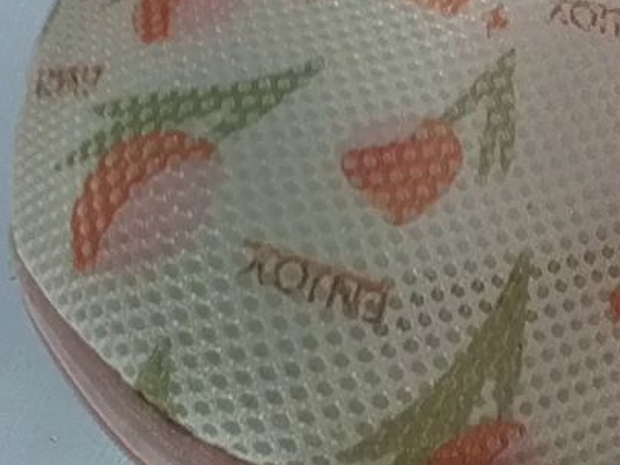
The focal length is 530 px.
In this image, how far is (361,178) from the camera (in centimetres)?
8.8

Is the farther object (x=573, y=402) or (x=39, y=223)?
(x=39, y=223)

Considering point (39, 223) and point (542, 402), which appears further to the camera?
point (39, 223)

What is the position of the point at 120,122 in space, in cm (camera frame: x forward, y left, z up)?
(9.5, 3.6, 2.1)

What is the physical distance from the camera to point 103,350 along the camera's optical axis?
8.3 centimetres

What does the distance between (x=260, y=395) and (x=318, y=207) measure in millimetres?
31

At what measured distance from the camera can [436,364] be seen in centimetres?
7.6

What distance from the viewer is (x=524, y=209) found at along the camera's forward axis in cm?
8.4

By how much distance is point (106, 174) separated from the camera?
9.2 cm

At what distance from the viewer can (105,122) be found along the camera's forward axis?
0.095 meters

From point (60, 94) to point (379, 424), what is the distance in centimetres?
8.8

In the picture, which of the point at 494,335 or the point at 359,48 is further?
the point at 359,48

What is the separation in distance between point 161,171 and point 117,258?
0.057ft

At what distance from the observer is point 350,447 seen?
74 mm

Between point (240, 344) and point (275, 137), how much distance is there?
0.119 feet

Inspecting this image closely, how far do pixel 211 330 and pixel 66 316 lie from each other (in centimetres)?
2.8

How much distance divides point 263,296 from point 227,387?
1.5cm

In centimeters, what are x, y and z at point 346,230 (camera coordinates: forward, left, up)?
(8.5, -0.6, 0.0)

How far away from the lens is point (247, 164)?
0.090 m

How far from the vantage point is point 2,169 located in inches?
9.20

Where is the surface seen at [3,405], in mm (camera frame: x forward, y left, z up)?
(215, 147, -83)
